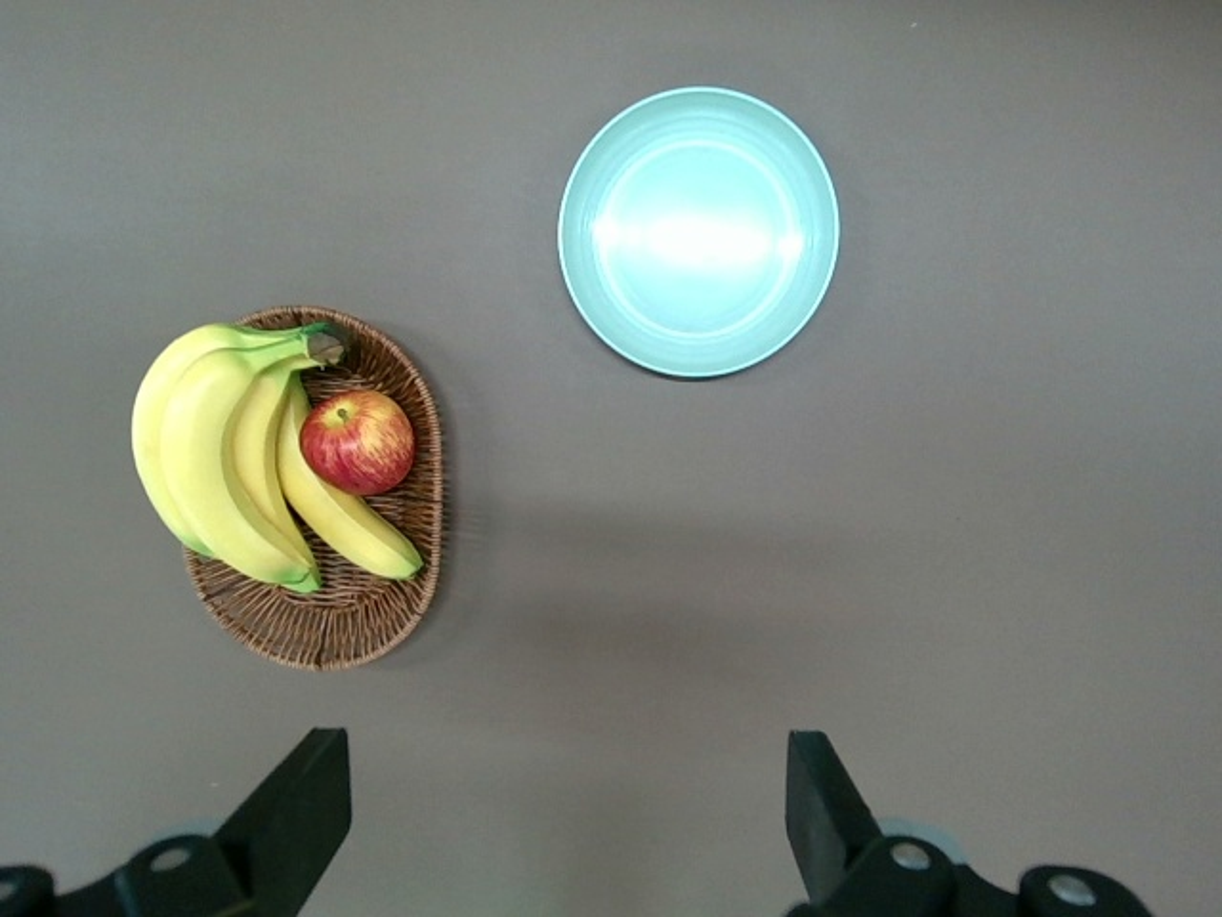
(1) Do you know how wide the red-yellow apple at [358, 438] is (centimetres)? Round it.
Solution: Close to 8 centimetres.
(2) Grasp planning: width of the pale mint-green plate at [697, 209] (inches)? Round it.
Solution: Around 8 inches, I'd say.
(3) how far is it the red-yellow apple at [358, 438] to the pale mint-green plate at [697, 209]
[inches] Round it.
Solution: It's about 11 inches.
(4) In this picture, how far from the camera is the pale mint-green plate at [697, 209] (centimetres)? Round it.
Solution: Approximately 54 centimetres.
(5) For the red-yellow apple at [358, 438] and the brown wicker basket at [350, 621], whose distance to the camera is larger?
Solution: The more distant is the brown wicker basket.
